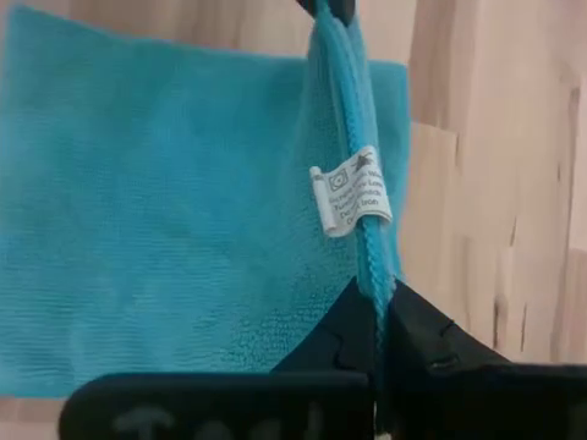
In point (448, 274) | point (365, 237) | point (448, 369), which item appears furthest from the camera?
point (448, 274)

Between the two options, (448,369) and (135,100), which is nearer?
(448,369)

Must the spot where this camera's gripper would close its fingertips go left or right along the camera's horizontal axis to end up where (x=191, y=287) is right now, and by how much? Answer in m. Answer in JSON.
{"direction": "left", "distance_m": 0.065}

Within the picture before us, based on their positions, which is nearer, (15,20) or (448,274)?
(15,20)

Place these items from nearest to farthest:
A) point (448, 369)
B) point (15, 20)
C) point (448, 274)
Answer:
point (448, 369)
point (15, 20)
point (448, 274)

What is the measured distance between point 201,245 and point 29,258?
0.069 metres

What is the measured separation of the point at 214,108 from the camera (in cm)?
19.2

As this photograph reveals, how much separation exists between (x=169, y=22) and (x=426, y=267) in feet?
0.601

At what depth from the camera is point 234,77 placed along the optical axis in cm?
19.4

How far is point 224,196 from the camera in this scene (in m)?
0.187

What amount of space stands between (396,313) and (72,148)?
164mm

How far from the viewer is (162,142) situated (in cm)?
18.8

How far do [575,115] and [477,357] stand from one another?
10.43 inches

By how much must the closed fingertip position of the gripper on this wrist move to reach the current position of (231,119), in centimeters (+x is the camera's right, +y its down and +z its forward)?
(-4.9, -6.7, 8.4)

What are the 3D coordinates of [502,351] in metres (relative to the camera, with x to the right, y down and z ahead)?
(0.124, 0.078, 0.225)

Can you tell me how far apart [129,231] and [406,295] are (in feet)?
0.450

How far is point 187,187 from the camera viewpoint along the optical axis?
0.187 metres

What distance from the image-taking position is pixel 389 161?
21.1 cm

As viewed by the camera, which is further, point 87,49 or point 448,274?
point 448,274

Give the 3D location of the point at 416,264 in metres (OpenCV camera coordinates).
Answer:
(0.069, 0.025, 0.217)

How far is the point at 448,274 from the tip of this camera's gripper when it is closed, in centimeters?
13.3

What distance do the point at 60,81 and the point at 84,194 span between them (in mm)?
52

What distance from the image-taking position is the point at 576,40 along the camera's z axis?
0.254 metres

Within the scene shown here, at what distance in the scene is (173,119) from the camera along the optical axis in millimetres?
190

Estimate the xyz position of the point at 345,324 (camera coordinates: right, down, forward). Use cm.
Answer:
(1.0, 2.0, 7.4)

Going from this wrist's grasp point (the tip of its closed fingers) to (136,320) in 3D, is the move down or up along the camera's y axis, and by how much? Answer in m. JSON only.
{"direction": "down", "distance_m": 0.025}

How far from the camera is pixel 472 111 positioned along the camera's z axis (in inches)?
9.13
